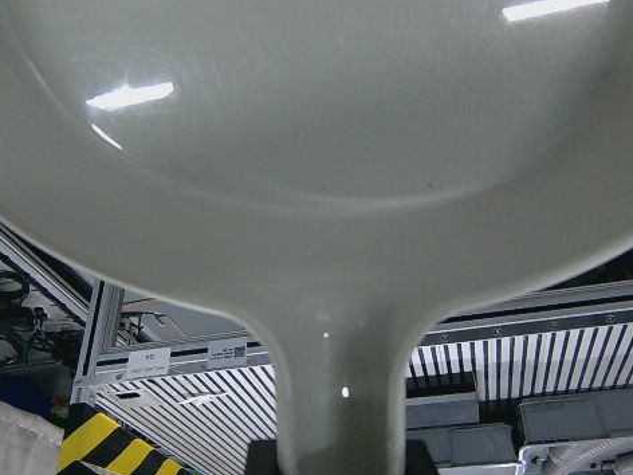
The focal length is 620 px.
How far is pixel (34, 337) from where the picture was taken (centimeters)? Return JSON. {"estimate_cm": 233.6}
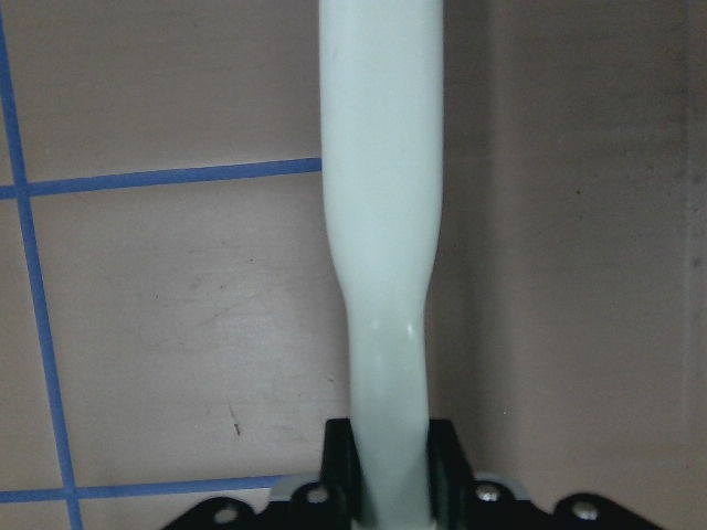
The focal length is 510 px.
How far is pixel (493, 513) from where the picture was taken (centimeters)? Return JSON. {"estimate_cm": 10.6}
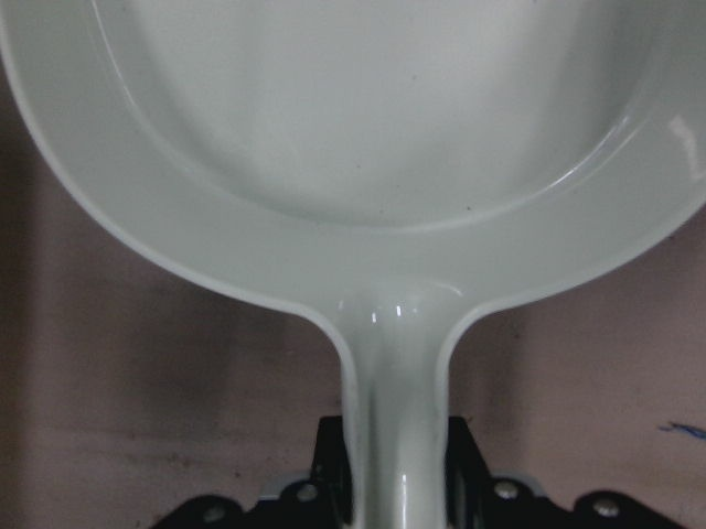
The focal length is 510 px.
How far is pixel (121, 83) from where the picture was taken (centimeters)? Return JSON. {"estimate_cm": 18.2}
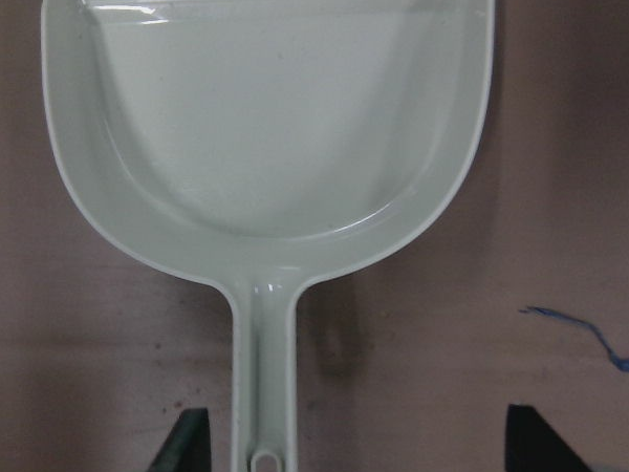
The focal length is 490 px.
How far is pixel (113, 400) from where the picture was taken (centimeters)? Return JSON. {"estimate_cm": 31.1}
